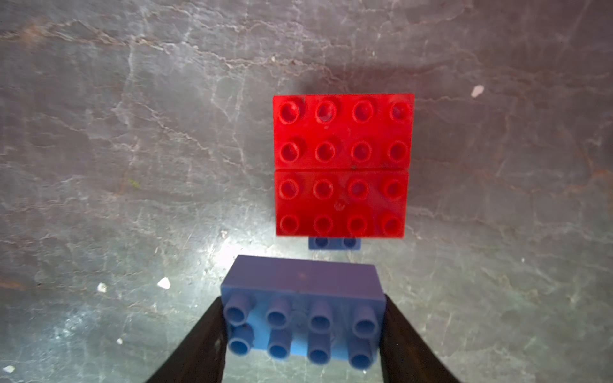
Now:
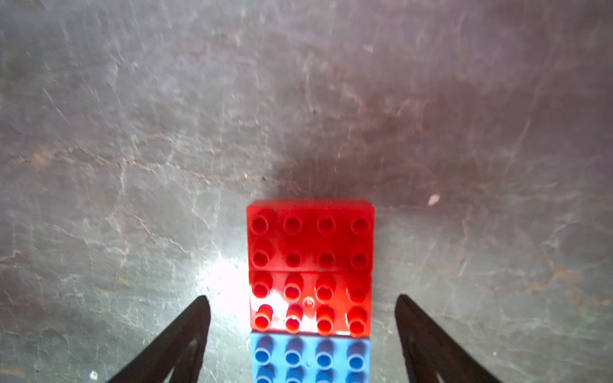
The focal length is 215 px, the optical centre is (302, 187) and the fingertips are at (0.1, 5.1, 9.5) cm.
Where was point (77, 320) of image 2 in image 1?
[81, 227]
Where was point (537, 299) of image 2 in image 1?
[573, 202]
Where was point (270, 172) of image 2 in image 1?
[301, 56]
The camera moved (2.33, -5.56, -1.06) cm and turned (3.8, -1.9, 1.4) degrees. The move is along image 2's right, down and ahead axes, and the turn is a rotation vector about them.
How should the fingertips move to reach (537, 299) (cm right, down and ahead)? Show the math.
Match in image 1: (573, 202)
Lens distortion: small
Without the rotation = (573, 202) rotated by (-3.8, 1.9, -1.4) degrees = (594, 210)
Shift in y = 210 - 299 = -89 px
Pixels from centre = 210 - 187 = 23 px
Depth = (focal length * move down - pixels from centre * move ahead) / shift = (215 * (-5.56) - 23 * (-1.06)) / (-89) = (-1195.4 - (-24.38)) / (-89) = -1171.02 / (-89) = 13.2 cm
Right of the camera ~ 14.5 cm
Down from the camera ~ 6.5 cm
From the fingertips = (right, down, depth) - fingertips = (14.5, 6.5, 13.2) - (0.1, 5.1, 9.5) = (14.4, 1.4, 3.7) cm
Would the fingertips close on that exact spot? no
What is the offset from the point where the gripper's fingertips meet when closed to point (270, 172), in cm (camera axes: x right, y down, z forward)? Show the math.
Match in image 1: (301, 56)
Lens distortion: small
Without the rotation = (301, 56) rotated by (-3.8, 1.9, -1.4) degrees = (305, 75)
Shift in y = 75 - 172 = -97 px
Pixels from centre = 75 - 187 = -112 px
Depth = (focal length * move down - pixels from centre * move ahead) / shift = (215 * (-5.56) - (-112) * (-1.06)) / (-97) = (-1195.4 - 118.72) / (-97) = -1314.12 / (-97) = 13.5 cm
Right of the camera = (x - centre x) * depth / focal length = (270 - 302) * 13.5 / 215 = -2.0 cm
Down from the camera = (y - centre y) * depth / focal length = (172 - 187) * 13.5 / 215 = -0.9 cm
From the fingertips = (right, down, depth) - fingertips = (-2.0, -0.9, 13.5) - (0.1, 5.1, 9.5) = (-2.1, -6.0, 4.0) cm
Would the fingertips close on that exact spot? no
